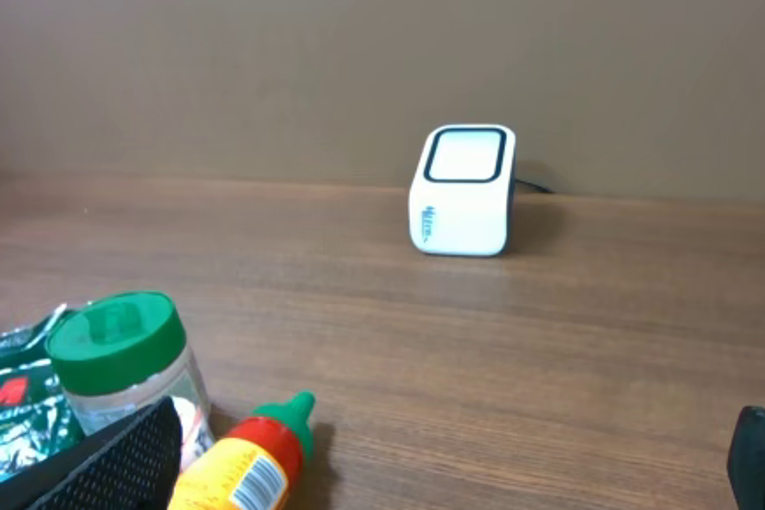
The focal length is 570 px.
Poking the green ribbed cap at (118, 342) so it drifts away from the ribbed green nozzle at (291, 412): right or left side, as the camera sees it? right
Does nudging the ribbed green nozzle toward the right edge of the picture mean closing in on the green ribbed cap at (118, 342) sideways? no
